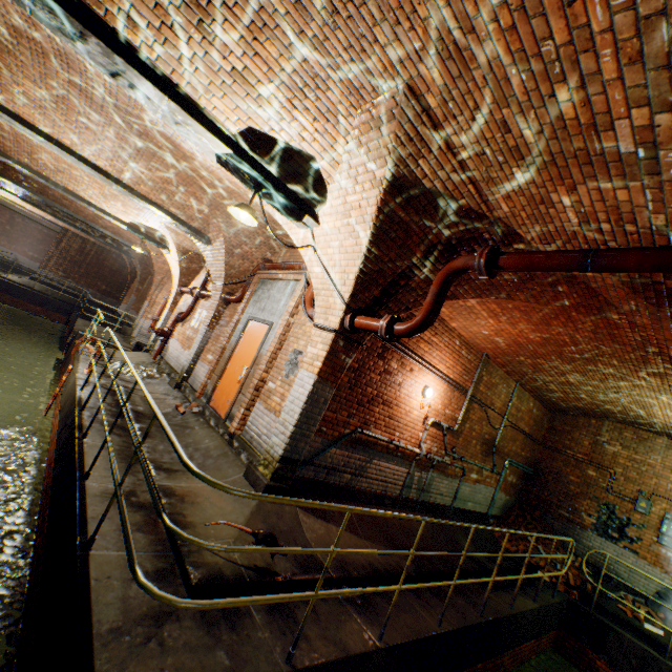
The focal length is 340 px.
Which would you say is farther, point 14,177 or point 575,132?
point 14,177

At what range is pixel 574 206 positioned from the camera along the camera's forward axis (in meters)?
3.24

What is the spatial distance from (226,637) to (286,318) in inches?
184

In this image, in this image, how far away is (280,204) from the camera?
4883mm

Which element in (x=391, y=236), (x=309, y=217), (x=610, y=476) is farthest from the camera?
(x=610, y=476)

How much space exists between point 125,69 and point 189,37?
0.90 m

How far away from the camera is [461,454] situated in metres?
8.43

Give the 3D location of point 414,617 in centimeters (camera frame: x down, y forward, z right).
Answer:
(355, 423, 98)

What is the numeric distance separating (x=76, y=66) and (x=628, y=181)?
21.9 ft

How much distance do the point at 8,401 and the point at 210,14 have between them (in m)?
20.2

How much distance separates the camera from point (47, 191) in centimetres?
1363

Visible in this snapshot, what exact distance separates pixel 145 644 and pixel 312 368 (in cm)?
340

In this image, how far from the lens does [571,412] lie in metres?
10.9

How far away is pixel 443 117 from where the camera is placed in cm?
298

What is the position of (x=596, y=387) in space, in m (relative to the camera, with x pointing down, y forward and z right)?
(1.25, 8.09, 6.28)

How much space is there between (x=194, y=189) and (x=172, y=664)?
736 centimetres

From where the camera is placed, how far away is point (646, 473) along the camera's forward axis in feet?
31.1

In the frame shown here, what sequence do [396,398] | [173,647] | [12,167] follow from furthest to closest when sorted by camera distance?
[12,167] → [396,398] → [173,647]

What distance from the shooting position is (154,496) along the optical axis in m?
2.49

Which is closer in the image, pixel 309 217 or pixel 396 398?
pixel 309 217

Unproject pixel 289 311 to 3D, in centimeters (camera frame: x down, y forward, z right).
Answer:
(-48, 650, -90)

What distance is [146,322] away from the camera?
653 inches

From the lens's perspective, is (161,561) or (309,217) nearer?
(161,561)
